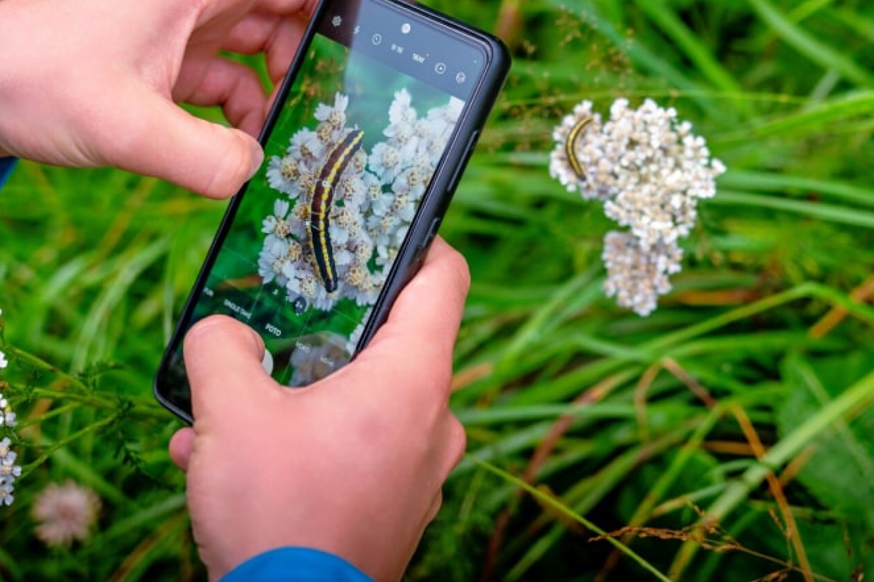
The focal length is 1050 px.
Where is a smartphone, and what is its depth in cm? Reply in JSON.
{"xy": [344, 181], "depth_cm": 35.6}
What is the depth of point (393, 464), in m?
0.307
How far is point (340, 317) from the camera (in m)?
0.355
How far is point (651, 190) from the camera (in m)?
0.344
